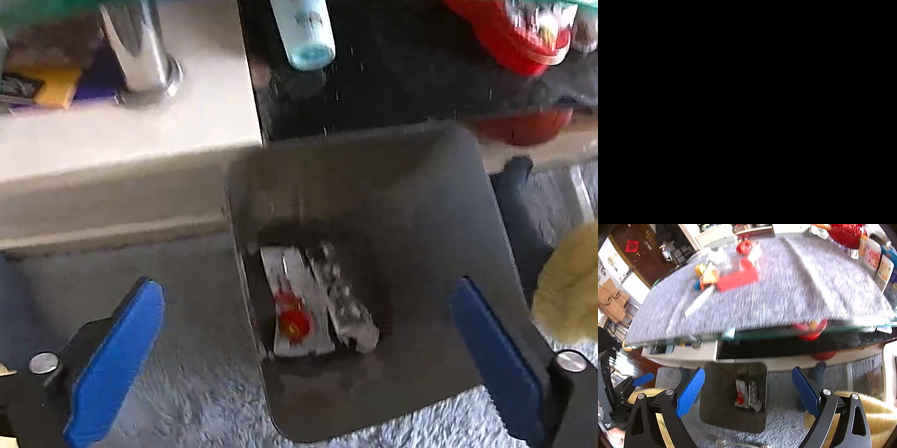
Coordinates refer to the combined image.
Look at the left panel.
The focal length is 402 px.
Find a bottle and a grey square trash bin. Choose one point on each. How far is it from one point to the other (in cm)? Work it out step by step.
Bottle: at (301, 27), depth ≈ 28.8 cm
Grey square trash bin: at (412, 182), depth ≈ 27.9 cm
Gap in the image plane ≈ 14.0 cm
Depth gap = 28.8 - 27.9 = 0.9 cm
Straight-line distance = √(gap in the image plane² + depth gap²) = √(14.0² + 0.9²) = 14.0 cm
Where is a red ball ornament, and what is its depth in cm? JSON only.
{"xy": [295, 323], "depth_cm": 42.0}
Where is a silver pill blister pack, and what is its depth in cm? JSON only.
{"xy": [342, 293], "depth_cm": 44.1}
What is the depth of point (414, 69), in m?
0.339
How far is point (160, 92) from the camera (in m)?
0.270
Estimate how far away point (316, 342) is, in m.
0.417
